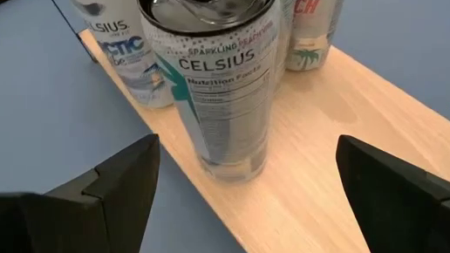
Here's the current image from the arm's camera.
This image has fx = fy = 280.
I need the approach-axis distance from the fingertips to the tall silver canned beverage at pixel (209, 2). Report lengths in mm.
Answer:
16
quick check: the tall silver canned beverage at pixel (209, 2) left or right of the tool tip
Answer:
left
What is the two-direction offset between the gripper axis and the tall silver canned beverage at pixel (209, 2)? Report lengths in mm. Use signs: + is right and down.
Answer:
[-17, -53]
